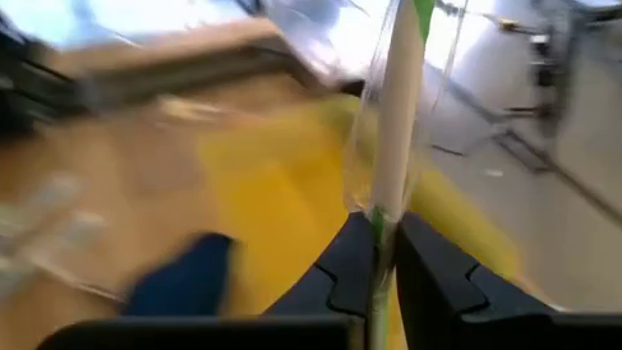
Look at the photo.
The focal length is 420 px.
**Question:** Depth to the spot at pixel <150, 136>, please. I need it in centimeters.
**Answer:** 49.9 centimeters

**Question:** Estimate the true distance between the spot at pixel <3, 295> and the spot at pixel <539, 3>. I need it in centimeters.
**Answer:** 363.4 centimeters

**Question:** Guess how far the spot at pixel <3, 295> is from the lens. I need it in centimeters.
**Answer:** 35.6 centimeters

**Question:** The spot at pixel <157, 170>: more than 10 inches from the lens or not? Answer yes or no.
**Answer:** Yes

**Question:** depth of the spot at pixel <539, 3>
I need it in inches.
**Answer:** 118.3 inches

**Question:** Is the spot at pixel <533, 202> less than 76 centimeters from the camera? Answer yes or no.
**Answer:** No

